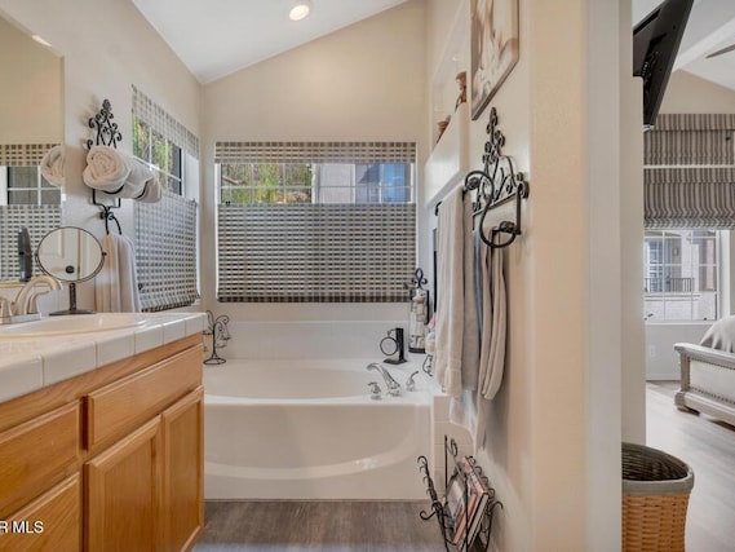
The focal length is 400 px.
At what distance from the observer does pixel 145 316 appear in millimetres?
1475

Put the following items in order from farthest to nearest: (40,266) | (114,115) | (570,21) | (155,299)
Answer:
(155,299)
(114,115)
(40,266)
(570,21)

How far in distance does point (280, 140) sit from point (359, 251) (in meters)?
1.08

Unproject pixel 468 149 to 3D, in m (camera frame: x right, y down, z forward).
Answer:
(0.47, -0.60, 1.90)

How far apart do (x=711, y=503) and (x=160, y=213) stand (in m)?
3.40

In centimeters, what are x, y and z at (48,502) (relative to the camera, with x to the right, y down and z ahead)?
(-61, 43, 76)

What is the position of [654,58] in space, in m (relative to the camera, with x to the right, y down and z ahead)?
(1.01, -0.77, 1.44)

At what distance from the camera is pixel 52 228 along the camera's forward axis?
1598 mm

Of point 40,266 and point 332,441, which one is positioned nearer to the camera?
point 40,266

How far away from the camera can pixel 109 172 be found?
176cm

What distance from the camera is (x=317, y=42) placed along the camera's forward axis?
313 cm

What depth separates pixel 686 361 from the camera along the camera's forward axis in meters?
3.35

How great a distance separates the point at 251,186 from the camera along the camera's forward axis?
320 centimetres

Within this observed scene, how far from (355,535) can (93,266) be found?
1637mm

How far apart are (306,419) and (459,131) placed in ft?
5.30

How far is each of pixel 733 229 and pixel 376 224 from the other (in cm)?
392

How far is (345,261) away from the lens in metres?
3.16

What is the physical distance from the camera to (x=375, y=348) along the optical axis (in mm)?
3115

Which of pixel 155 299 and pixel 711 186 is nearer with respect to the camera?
pixel 155 299

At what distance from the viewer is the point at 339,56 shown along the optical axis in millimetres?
3139

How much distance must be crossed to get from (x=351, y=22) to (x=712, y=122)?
387cm

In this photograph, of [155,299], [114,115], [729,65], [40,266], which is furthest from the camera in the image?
[729,65]

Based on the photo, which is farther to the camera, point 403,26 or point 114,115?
point 403,26
